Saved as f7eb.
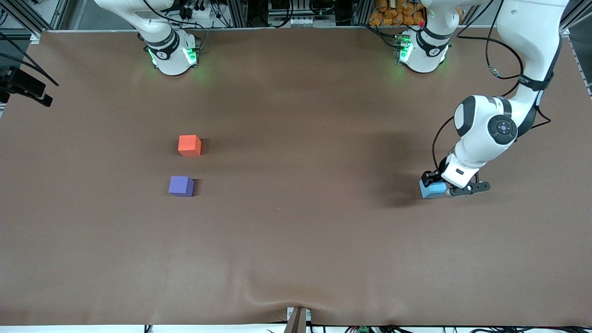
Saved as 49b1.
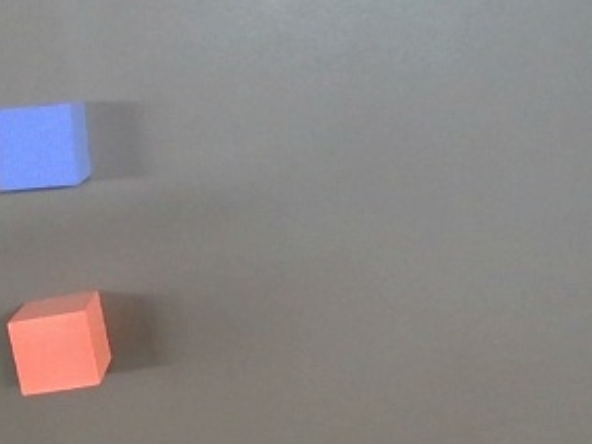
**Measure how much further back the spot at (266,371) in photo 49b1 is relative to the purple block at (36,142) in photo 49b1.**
About 113 mm

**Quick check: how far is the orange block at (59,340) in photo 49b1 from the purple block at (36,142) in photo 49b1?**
About 152 mm

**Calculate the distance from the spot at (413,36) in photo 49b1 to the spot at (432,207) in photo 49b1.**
About 139 mm

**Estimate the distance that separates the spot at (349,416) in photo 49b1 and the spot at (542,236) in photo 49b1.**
About 221 mm

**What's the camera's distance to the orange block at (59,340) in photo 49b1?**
About 606 mm

